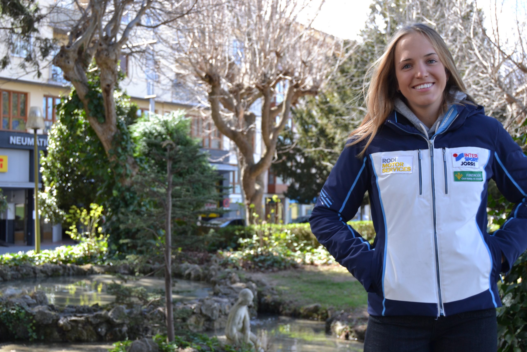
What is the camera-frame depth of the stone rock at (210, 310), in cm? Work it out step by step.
Edges: (211, 299), (211, 319)
Real size parallel to the image plane ≈ 31.0 cm
Size in the image = 319 − 299 = 20 px
Focal length ≈ 520 px
Depth = focal length × real size / size in the image = 520 × 31.0 / 20 = 806.0 cm
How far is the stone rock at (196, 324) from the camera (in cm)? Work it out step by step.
Edges: (186, 322), (204, 321)
Real size parallel to the image plane ≈ 25.2 cm
Size in the image = √((204 − 186)² + (322 − 321)²) = 18 px
Depth = focal length × real size / size in the image = 520 × 25.2 / 18 = 728.0 cm
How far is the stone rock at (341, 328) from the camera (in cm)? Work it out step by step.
Edges: (330, 325), (347, 333)
Real size parallel to the image plane ≈ 29.1 cm
Size in the image = √((347 − 330)² + (333 − 325)²) = 19 px
Depth = focal length × real size / size in the image = 520 × 29.1 / 19 = 796.4 cm
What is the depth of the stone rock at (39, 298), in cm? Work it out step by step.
Edges: (31, 297), (47, 298)
Real size parallel to the image plane ≈ 24.5 cm
Size in the image = √((47 − 31)² + (298 − 297)²) = 16 px
Depth = focal length × real size / size in the image = 520 × 24.5 / 16 = 796.2 cm
